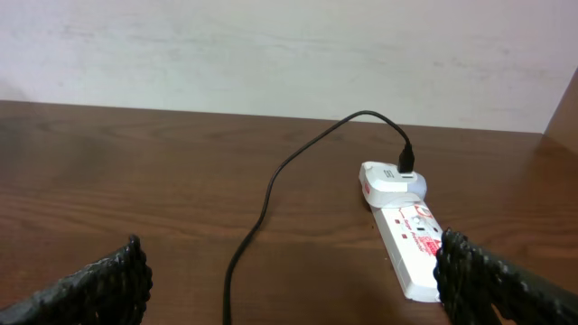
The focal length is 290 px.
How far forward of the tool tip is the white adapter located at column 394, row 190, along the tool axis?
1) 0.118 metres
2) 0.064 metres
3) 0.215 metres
3
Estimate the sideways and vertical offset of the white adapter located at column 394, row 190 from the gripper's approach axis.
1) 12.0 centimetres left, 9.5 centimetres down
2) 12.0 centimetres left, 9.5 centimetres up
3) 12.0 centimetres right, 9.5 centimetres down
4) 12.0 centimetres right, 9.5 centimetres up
3
